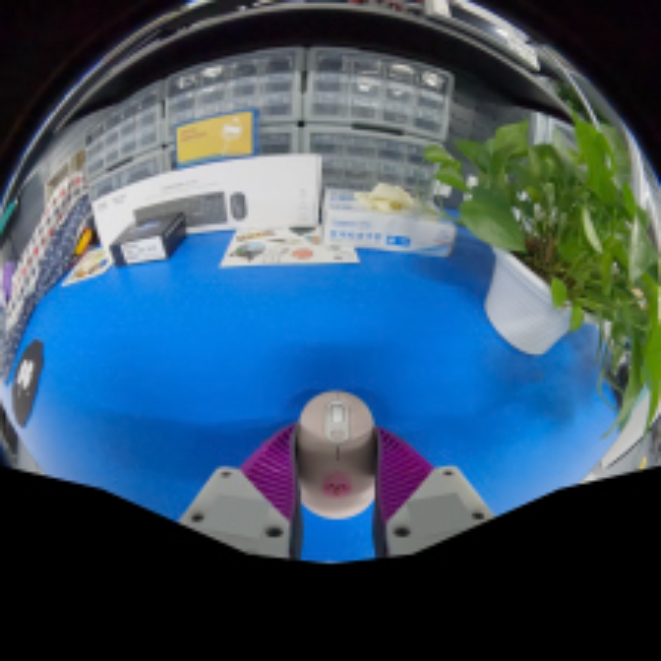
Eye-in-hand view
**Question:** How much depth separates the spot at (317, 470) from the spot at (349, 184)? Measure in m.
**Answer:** Roughly 0.334 m farther from the camera.

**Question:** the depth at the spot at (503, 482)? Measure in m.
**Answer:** I'd estimate 0.162 m.

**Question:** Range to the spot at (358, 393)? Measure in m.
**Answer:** I'd say 0.230 m.

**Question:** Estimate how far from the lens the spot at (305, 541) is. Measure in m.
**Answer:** The depth is 0.137 m.

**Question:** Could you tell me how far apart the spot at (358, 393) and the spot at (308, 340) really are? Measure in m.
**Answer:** approx 0.079 m

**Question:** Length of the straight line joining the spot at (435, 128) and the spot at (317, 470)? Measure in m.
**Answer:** Approximately 0.578 m.

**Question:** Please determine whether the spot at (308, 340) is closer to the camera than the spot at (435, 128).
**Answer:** Yep.

